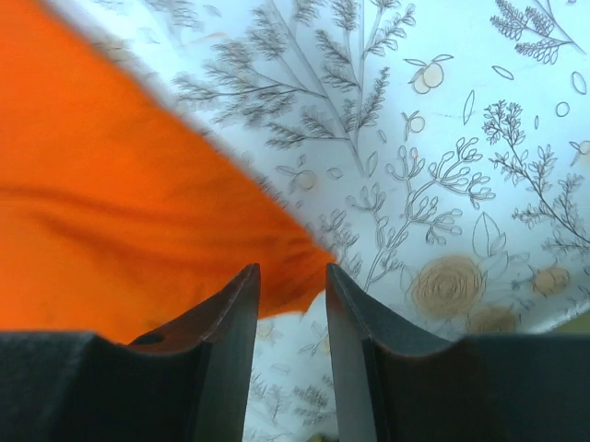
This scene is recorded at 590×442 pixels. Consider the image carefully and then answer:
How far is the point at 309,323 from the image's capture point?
0.200m

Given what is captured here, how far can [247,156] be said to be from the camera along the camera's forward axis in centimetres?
16.2

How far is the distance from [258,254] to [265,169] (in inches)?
1.63

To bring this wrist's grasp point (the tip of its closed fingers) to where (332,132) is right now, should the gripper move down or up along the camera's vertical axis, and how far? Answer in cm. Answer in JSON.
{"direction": "up", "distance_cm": 6.0}

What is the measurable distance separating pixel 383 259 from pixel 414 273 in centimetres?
1.9

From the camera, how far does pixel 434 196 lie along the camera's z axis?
0.563 ft

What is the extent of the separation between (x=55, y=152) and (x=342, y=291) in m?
0.136

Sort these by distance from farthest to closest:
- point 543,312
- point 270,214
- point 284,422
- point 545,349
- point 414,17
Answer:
1. point 284,422
2. point 543,312
3. point 270,214
4. point 414,17
5. point 545,349

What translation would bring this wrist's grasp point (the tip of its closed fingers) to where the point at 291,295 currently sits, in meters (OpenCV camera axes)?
(0.000, 0.017, 0.038)

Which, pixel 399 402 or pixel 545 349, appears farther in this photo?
pixel 399 402

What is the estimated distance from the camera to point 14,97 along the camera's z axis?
0.479 ft

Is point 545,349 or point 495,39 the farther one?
point 495,39

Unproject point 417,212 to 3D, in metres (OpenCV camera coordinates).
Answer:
(0.059, -0.006, 0.174)

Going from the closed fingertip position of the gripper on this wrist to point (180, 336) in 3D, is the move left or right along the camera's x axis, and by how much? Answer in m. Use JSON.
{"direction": "left", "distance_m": 0.022}

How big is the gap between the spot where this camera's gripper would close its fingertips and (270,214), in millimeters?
33

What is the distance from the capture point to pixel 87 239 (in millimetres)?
170

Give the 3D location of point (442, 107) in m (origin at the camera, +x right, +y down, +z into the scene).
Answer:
(0.063, -0.051, 0.155)

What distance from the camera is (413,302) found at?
0.642 feet

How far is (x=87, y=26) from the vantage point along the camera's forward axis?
139mm

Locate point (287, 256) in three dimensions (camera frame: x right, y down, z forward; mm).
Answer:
(-4, 15, 178)

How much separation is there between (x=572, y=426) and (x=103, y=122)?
0.557 feet

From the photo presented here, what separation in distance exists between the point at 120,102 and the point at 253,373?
6.29 inches

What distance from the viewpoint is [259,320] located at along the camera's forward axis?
0.198 meters

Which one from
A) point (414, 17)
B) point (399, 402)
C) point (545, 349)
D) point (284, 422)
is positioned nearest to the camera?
point (545, 349)

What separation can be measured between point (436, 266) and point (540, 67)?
10.0 cm

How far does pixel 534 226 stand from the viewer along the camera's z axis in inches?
7.06

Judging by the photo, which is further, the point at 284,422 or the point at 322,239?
the point at 284,422
